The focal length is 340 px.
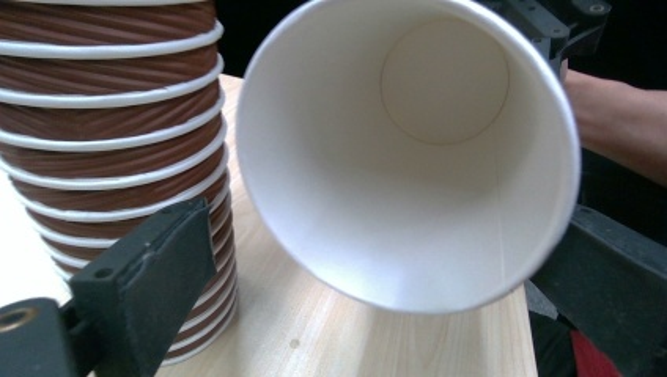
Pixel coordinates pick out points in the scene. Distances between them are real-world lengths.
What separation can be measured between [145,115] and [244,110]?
42 mm

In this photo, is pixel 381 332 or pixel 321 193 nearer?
pixel 321 193

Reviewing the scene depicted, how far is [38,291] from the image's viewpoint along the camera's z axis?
22.2 centimetres

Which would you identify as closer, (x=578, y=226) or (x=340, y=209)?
(x=578, y=226)

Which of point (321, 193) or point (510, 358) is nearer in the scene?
point (321, 193)

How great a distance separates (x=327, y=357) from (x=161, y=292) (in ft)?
0.55

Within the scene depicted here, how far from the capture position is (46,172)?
0.12 m

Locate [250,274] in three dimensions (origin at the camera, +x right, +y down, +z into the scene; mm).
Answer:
(-62, 64, 254)

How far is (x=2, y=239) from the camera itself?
253 millimetres

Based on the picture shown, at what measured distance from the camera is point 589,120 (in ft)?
0.85

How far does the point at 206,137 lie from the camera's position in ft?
0.47

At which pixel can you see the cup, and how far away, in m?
(409, 157), 0.157 m

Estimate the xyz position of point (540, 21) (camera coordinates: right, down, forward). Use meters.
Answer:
(0.094, -0.076, 0.154)

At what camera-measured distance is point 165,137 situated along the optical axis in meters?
0.12

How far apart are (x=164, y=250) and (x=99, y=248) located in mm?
93

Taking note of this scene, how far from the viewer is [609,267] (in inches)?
2.45

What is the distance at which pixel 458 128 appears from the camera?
0.528 feet

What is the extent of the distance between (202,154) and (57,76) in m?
0.05
